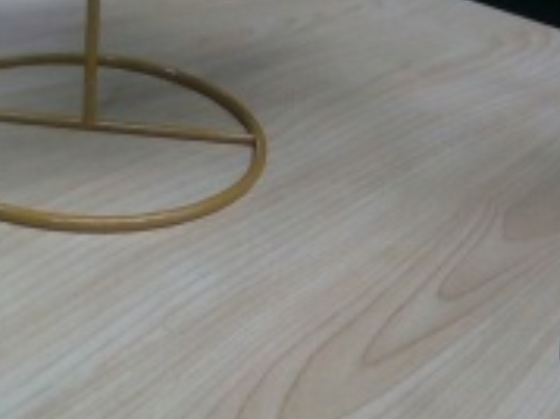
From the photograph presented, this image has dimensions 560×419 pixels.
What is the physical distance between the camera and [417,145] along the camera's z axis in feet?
1.133

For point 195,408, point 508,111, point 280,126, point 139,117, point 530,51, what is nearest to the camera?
point 195,408

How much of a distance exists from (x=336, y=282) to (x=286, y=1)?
1.160ft

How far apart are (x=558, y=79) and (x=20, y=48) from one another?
13.78 inches

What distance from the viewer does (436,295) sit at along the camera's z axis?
0.241 metres

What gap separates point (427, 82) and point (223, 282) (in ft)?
0.840

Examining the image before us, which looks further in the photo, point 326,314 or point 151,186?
point 151,186

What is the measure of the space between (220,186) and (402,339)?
97 millimetres

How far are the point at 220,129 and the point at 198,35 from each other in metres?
0.133

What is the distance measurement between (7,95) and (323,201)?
0.155 m

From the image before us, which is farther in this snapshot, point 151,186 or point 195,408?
point 151,186

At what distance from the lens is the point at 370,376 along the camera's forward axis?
0.200m

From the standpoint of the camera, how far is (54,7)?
16.70 inches

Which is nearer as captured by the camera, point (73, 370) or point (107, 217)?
point (73, 370)

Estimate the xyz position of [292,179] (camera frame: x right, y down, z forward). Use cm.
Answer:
(0.4, -1.3, 29.1)

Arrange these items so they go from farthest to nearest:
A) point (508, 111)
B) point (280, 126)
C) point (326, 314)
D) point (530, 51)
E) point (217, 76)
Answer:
point (530, 51) > point (508, 111) > point (217, 76) > point (280, 126) > point (326, 314)

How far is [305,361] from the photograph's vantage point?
0.200 meters

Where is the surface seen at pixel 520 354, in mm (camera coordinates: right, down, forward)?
(74, 46, 223)

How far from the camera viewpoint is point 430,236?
0.274 meters

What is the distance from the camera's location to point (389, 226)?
0.897 ft

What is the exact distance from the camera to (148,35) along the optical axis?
41.0 centimetres

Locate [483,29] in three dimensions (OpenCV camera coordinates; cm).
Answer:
(15.8, -14.2, 56.1)

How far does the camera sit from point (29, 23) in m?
0.394
